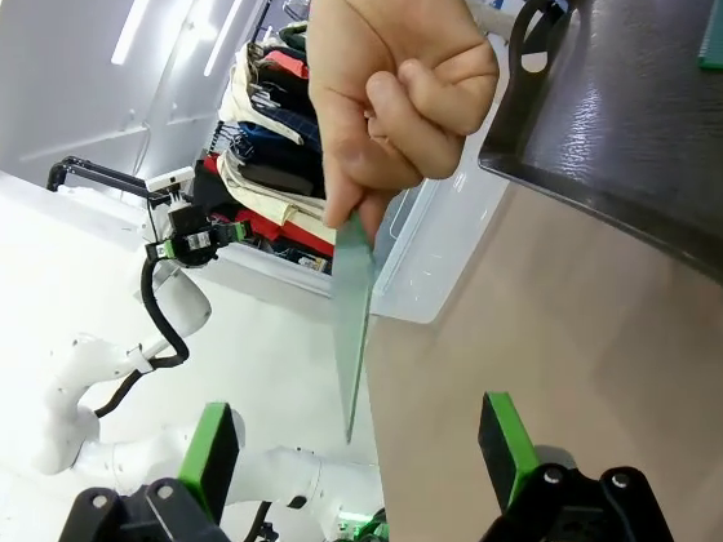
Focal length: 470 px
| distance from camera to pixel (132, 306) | 6 feet |
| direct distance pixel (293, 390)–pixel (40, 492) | 7 feet |
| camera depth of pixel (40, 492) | 7 feet |
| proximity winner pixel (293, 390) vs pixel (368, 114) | Pixel (368, 114) |
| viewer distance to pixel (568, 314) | 1 foot |
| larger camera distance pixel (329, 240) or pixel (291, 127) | Pixel (329, 240) |
